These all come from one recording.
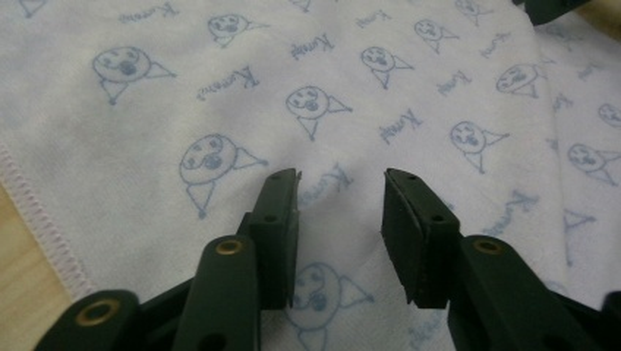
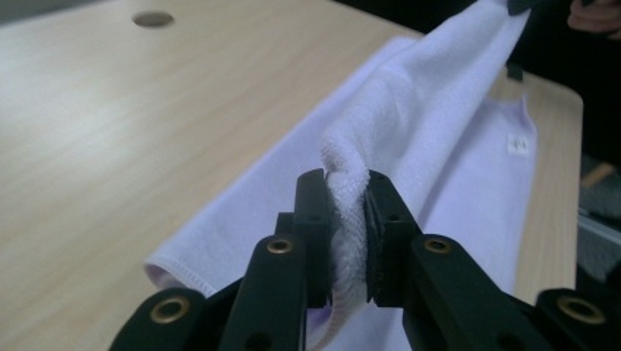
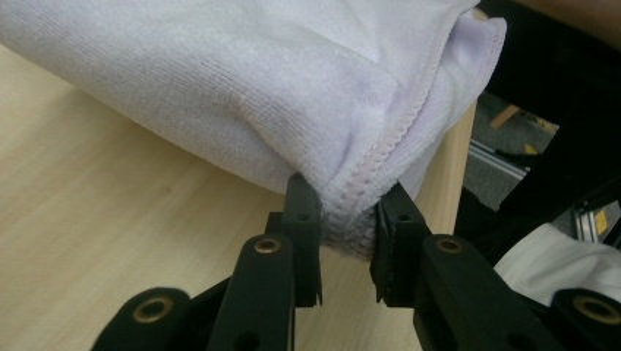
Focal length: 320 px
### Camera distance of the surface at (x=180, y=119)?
Around 10.9 centimetres.

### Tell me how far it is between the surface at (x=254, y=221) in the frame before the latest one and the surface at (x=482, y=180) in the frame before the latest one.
Around 20.2 centimetres.

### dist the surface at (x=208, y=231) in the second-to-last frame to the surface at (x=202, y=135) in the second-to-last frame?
Around 10.9 centimetres.

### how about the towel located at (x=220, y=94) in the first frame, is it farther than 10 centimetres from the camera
Yes.

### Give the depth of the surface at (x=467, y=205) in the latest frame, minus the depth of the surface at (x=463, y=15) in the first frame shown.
10.0 centimetres.

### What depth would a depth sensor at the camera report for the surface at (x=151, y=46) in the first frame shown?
Around 13.9 centimetres.

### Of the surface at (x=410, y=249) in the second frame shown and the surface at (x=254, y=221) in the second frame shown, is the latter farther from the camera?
Yes.

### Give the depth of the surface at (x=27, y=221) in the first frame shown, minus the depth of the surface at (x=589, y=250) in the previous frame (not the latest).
-99.0 centimetres.

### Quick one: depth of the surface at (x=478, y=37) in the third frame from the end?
Around 20.9 centimetres.

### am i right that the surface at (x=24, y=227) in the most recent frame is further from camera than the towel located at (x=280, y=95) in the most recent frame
Yes.

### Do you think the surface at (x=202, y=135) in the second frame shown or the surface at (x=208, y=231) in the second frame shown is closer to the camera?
The surface at (x=208, y=231) in the second frame shown.

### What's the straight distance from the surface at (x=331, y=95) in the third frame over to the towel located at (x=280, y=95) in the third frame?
Around 1.6 centimetres.

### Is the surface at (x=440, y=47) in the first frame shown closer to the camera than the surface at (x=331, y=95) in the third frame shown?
No.

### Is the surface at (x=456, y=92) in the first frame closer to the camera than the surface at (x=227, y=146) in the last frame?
No.

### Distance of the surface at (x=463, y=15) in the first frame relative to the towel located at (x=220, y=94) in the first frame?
Around 18.8 centimetres.

